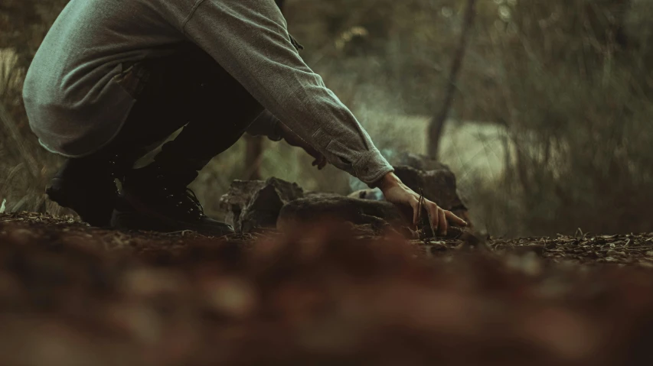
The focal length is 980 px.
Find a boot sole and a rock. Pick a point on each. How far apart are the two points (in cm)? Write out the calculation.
Boot sole: pixel (158, 221), depth ~ 246.3 cm
Rock: pixel (340, 212), depth ~ 242.6 cm
Gap in the image plane ~ 45.7 cm
Depth gap = 246.3 - 242.6 = 3.7 cm
Total distance = sqrt(gap in the image plane**2 + depth gap**2) = sqrt(45.7**2 + 3.7**2) = 45.8 cm
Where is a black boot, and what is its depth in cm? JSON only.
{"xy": [163, 204], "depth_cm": 246.1}
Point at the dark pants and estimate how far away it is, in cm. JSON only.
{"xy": [179, 108], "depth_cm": 237.6}
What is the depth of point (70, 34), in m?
2.269
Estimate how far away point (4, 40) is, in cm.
331.1
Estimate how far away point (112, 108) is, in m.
2.273
